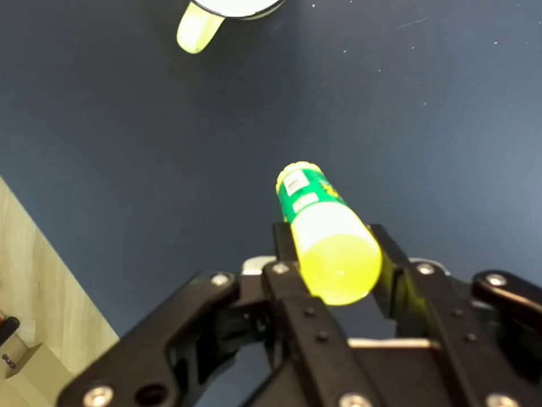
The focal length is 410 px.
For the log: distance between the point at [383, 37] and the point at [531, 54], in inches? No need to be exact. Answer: The distance is about 5 inches.
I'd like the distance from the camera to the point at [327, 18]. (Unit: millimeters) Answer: 351 millimeters or so.
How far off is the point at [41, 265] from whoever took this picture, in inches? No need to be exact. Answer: The depth is 52 inches.
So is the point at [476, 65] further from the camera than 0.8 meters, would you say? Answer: no
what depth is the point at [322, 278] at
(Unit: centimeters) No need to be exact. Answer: It's about 15 centimeters away.
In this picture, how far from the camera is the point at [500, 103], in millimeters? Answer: Depth: 372 millimeters.
